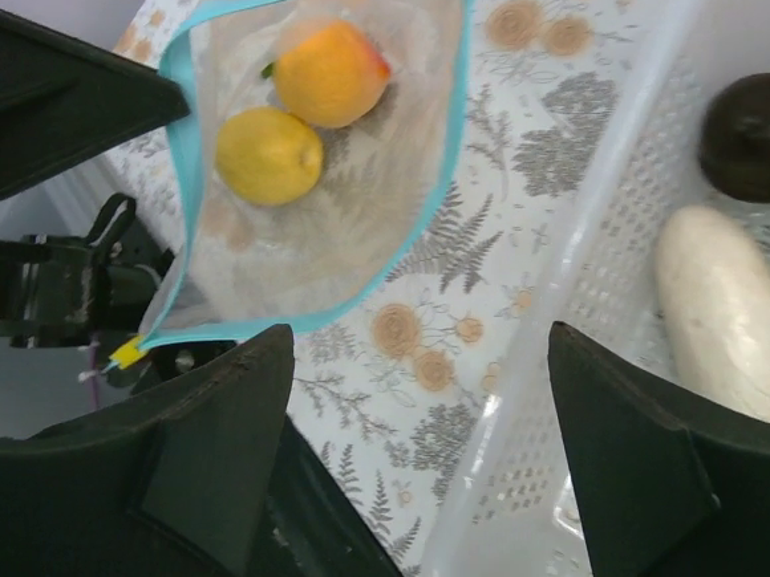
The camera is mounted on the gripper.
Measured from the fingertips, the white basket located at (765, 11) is 0.22 m away.
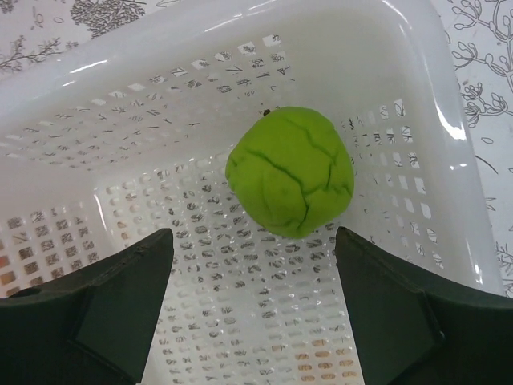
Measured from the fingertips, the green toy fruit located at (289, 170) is 0.04 m away.
